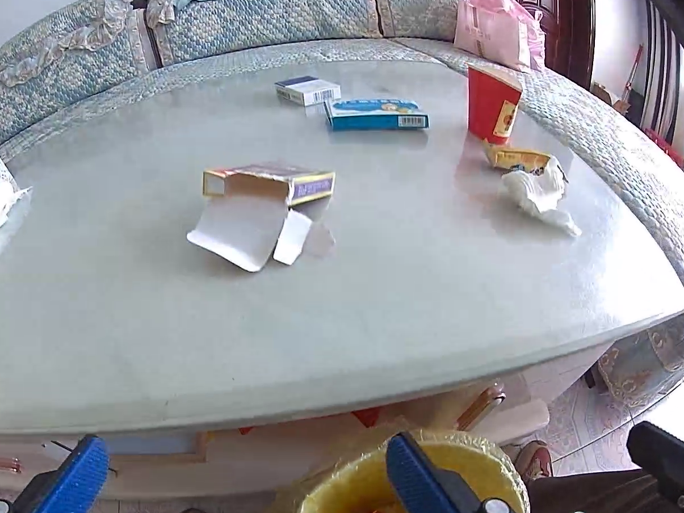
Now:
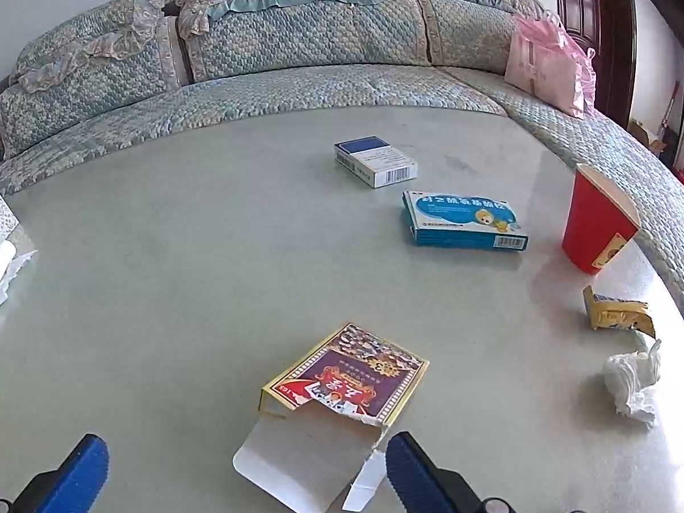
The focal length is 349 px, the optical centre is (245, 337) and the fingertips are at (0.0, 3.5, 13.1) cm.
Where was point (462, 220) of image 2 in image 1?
[369, 109]
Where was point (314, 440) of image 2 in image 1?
[247, 212]
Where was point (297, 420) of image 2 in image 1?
[233, 199]
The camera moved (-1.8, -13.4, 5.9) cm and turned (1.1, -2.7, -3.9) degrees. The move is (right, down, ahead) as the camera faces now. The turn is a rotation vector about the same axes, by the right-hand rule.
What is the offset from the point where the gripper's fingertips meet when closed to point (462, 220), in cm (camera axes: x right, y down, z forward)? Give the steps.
Same point in image 1: (369, 109)
Lens distortion: too large to triangulate
Depth ≈ 24.6 cm
Right of the camera ≈ 18.6 cm
Down from the camera ≈ -10.1 cm
Offset = (right, down, depth) - fingertips = (18.6, -10.1, 24.6) - (0.0, 3.5, 13.1) = (18.6, -13.6, 11.5) cm
Would the fingertips close on that exact spot? no
